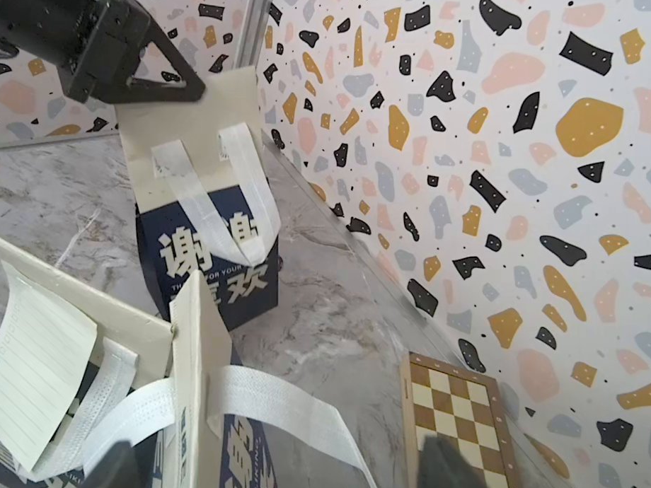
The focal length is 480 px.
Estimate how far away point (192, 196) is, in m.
0.412
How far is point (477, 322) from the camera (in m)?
0.652
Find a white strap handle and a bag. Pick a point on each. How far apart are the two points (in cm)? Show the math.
White strap handle: at (246, 253), depth ≈ 44.6 cm
Bag: at (209, 221), depth ≈ 42.7 cm
Offset in the image plane ≈ 4.4 cm
Depth offset = 44.6 − 42.7 = 1.9 cm
Total distance = √(offset in the image plane² + depth offset²) = √(4.4² + 1.9²) = 4.8 cm
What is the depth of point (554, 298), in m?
0.567
